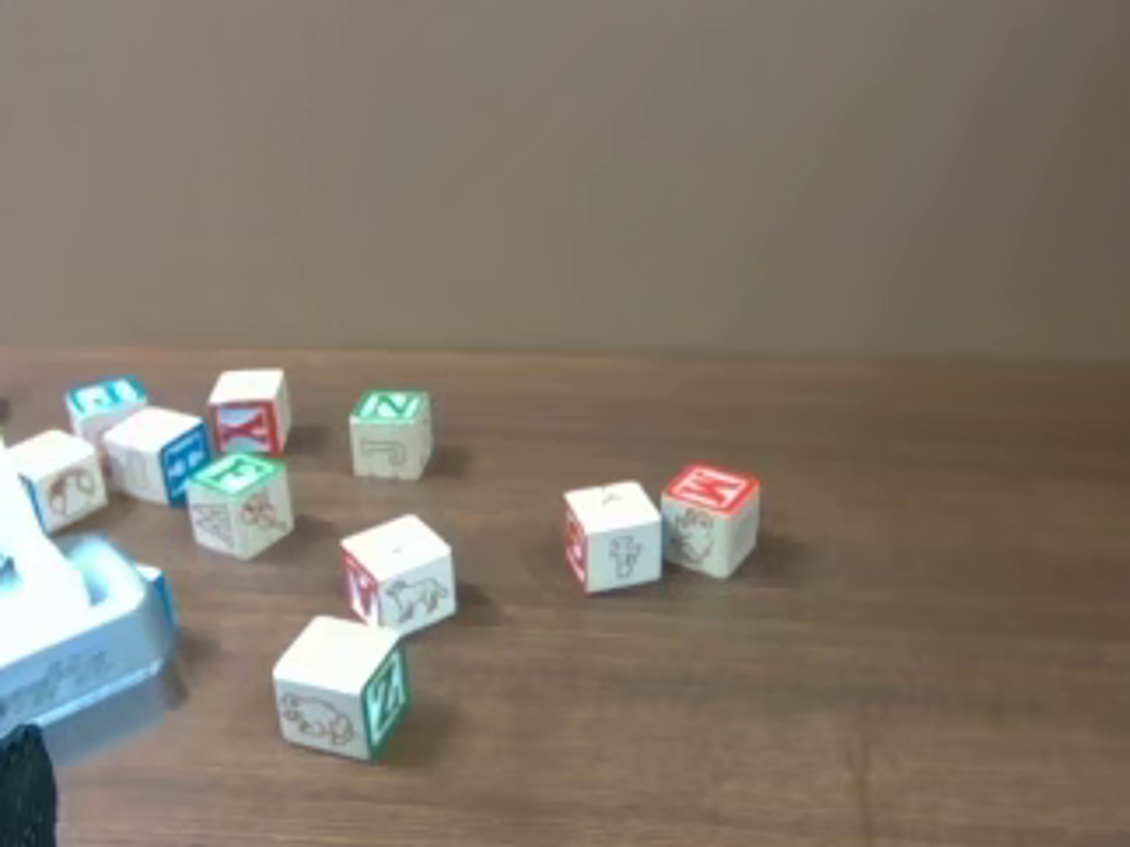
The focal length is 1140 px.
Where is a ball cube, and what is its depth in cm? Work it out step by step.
Location: (708, 505)
Opposite edges: (705, 571), (713, 470)
Span in the image = sqrt((713 - 705)^2 + (571 - 470)^2) = 101 px
True span ≈ 3.9 cm
Distance = focal length * true span / span in the image = 1140 * 3.9 / 101 = 44.0 cm
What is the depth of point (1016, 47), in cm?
55.7
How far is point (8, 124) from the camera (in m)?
0.59
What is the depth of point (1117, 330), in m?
0.62
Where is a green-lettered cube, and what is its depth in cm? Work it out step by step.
Location: (236, 491)
Opposite edges: (228, 455), (252, 553)
Span in the image = sqrt((252 - 228)^2 + (553 - 455)^2) = 101 px
True span ≈ 4.1 cm
Distance = focal length * true span / span in the image = 1140 * 4.1 / 101 = 46.3 cm
